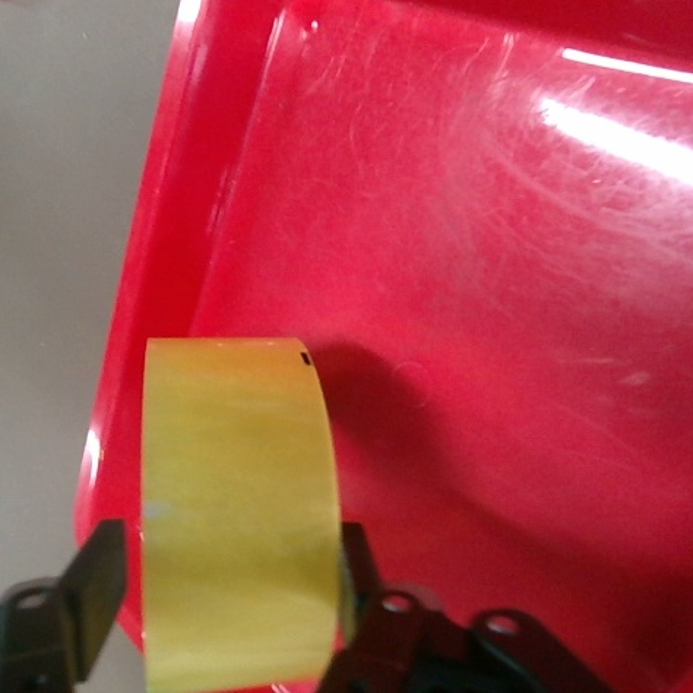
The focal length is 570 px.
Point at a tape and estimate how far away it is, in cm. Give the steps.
Location: (236, 503)
Endpoints: (142, 515), (339, 515)
Size in pixels = 339 − 142 = 197 px
Actual size ≈ 4.8 cm
Depth = focal length × actual size / size in pixels = 570 × 4.8 / 197 = 13.9 cm
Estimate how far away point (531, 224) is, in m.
0.16
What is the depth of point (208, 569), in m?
0.13
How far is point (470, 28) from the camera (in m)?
0.17
